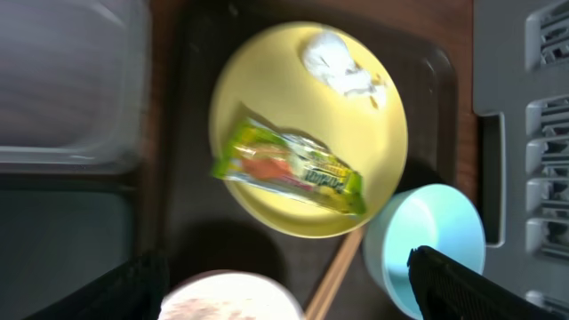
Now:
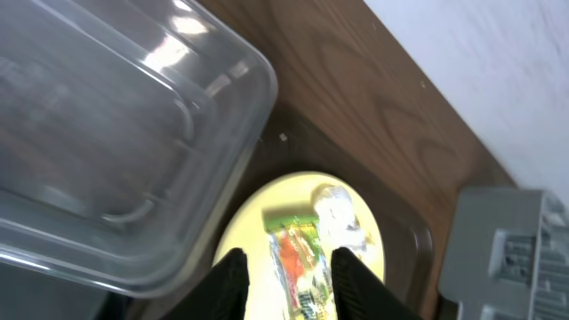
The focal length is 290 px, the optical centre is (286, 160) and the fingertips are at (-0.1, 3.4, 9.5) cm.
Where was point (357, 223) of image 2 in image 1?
[358, 66]
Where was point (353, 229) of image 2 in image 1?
[353, 73]
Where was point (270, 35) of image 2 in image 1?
out of view
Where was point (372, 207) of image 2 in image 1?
[369, 47]
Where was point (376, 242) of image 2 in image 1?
[387, 82]
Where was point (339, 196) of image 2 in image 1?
[327, 43]
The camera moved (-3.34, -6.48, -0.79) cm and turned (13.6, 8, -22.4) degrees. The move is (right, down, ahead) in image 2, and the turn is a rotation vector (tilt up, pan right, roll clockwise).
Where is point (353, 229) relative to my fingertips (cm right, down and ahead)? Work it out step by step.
Same point in image 1: (353, 73)
Lens distortion: small
Without the rotation = (353, 73) rotated by (-13.6, -8, 22.4) degrees = (324, 166)
Parallax in y = 166 - 229 = -63 px
Pixels from centre = 166 - 160 = 6 px
Depth = (focal length * move down - pixels from centre * move ahead) / parallax = (290 * (-6.48) - 6 * (-0.79)) / (-63) = (-1879.2 - (-4.74)) / (-63) = -1874.46 / (-63) = 29.8 cm
Right of the camera = (x - centre x) * depth / focal length = (353 - 286) * 29.8 / 290 = 6.9 cm
Down from the camera = (y - centre y) * depth / focal length = (229 - 160) * 29.8 / 290 = 7.1 cm
From the fingertips = (right, down, depth) - fingertips = (6.9, 7.1, 29.8) - (-0.1, 3.4, 9.5) = (7.0, 3.7, 20.3) cm
Would the fingertips close on that exact spot? no
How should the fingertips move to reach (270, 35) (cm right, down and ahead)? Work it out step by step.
Same point in image 1: out of view, so can't triangulate
Depth: about 28.6 cm
Right of the camera: about -1.6 cm
Down from the camera: about -12.5 cm
From the fingertips = (right, down, depth) - fingertips = (-1.6, -12.5, 28.6) - (-0.1, 3.4, 9.5) = (-1.5, -15.9, 19.1) cm
Would the fingertips close on that exact spot? no
